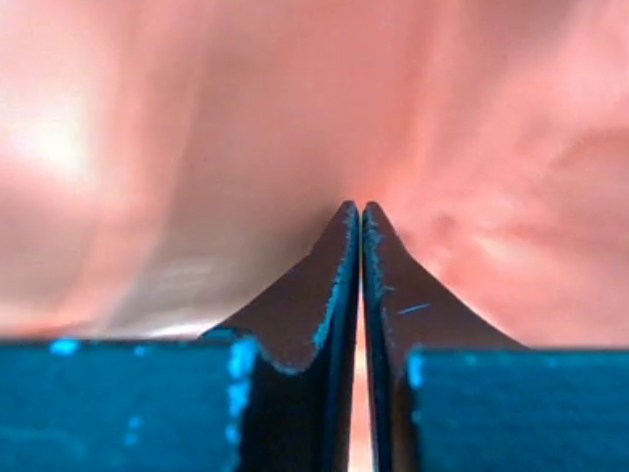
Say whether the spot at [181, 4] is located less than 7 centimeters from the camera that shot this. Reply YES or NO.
NO
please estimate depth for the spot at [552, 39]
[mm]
157 millimeters, roughly.
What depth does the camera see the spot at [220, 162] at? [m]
Close to 0.171 meters.
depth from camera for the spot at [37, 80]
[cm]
Roughly 15.7 centimeters from the viewpoint.
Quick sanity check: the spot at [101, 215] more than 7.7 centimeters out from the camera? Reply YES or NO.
YES
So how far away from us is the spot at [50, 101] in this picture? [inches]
Close to 6.3 inches.
